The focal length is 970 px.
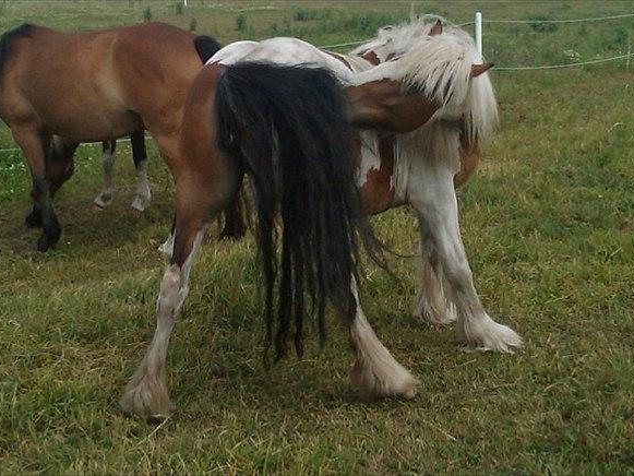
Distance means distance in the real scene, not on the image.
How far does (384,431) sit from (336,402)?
1.31 ft

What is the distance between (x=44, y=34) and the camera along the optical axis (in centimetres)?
777

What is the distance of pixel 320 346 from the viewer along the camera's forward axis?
4.37 meters

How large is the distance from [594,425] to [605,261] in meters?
2.32

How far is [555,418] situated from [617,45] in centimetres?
1477

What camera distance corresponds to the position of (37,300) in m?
5.25

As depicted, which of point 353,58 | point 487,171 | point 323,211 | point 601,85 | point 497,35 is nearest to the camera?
point 323,211

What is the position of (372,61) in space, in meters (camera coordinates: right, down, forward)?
(0.26, -0.83, 4.59)

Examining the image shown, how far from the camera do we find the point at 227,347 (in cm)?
472

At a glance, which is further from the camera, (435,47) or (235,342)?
(235,342)

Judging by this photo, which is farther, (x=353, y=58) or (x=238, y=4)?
(x=238, y=4)

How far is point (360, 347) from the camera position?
4050 mm

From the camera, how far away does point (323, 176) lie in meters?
3.71

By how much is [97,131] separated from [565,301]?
399cm

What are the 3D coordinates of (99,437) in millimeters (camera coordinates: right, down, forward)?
(-859, 787, 3818)

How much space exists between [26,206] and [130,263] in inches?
83.0

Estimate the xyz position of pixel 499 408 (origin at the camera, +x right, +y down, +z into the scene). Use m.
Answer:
(0.73, 0.69, 3.90)

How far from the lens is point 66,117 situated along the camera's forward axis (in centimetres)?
752

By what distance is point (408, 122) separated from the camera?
3974 millimetres

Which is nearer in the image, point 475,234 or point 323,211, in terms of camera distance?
point 323,211

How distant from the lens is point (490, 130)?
4.25 m

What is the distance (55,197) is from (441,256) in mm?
5121

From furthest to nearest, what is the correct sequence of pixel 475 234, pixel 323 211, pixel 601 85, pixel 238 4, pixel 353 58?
pixel 238 4 → pixel 601 85 → pixel 475 234 → pixel 353 58 → pixel 323 211
